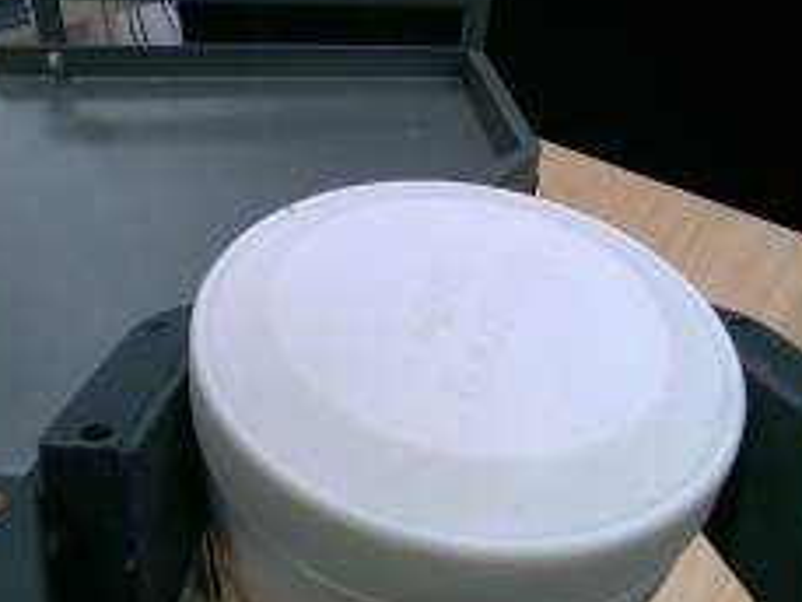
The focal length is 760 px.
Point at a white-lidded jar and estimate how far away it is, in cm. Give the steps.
Position in the image: (467, 372)
Endpoints: (204, 453), (733, 453)
Apparent size = 733 - 204 = 529 px
Physical size ≈ 4.9 cm
Distance from the camera = focal length · physical size / apparent size = 760 · 4.9 / 529 = 7.0 cm
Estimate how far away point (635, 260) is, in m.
0.088
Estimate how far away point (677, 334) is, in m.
0.079
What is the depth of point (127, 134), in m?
0.407
